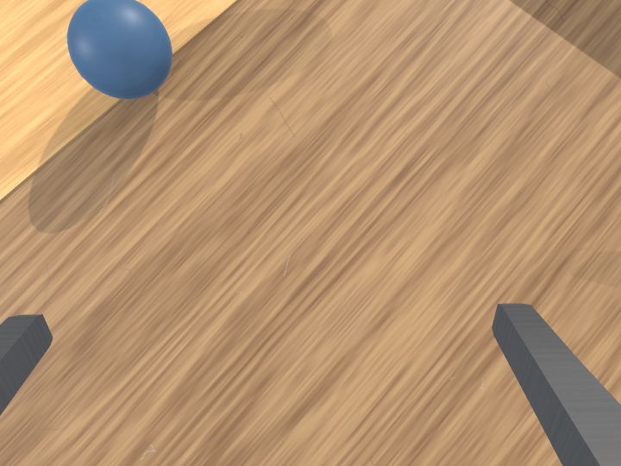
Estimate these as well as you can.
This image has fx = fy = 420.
Aiming the tool tip at the ball without moving forward requires 6 centimetres left and 4 centimetres up.
The TCP must translate sideways to align with the spot at (172, 243), by 5 centimetres left.
To center on the spot at (3, 239), the arm must translate left.
The forward offset of the ball from the gripper's fingertips along the gripper's pointing direction is 9 centimetres.
The approach-axis offset between the TCP and the spot at (172, 243) is 7 centimetres.
Measured from the fingertips, the spot at (233, 219) is 8 centimetres away.
Moving straight along its axis, the tool tip reaches the level of the spot at (3, 239) after 8 centimetres.
